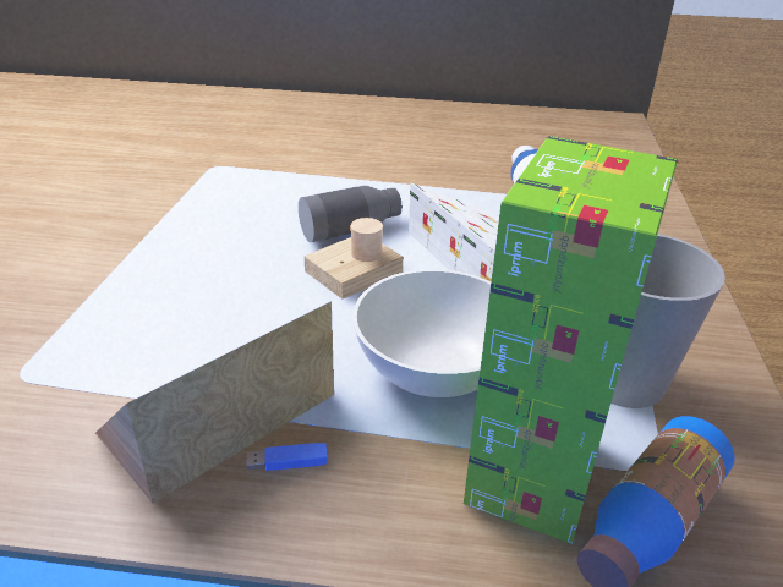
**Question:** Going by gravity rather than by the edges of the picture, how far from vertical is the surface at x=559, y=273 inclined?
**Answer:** 0°

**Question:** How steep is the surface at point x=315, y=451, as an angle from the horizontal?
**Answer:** 2°

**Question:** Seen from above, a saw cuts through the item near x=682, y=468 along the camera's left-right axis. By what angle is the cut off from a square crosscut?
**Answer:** 42°

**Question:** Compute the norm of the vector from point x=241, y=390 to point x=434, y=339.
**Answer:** 181 millimetres

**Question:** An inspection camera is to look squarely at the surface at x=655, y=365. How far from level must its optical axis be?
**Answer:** 7°

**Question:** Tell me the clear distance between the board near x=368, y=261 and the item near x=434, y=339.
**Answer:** 63 millimetres

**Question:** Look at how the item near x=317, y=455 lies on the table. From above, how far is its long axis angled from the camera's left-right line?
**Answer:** 8°

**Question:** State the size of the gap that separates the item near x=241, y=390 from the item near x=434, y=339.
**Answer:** 19 millimetres

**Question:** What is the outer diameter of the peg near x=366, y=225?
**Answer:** 29 millimetres

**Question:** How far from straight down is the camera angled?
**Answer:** 55°

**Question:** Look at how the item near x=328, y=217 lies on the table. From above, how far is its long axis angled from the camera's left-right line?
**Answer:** 26°

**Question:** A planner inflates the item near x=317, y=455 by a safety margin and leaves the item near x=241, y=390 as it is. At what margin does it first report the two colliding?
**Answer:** 8 millimetres

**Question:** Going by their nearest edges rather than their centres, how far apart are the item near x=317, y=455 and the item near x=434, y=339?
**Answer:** 63 millimetres

